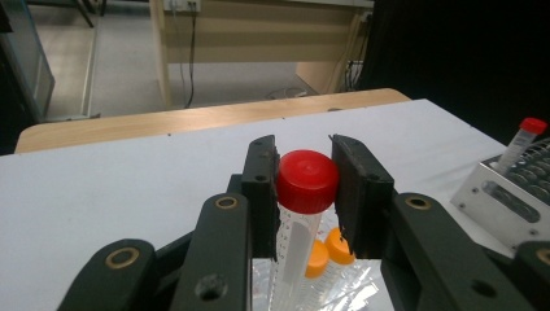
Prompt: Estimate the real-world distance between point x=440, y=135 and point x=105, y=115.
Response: Close to 1.670 meters.

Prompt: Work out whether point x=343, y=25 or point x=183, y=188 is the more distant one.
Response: Point x=343, y=25, it's more distant.

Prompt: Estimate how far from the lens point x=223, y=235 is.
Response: Its depth is about 0.061 meters.

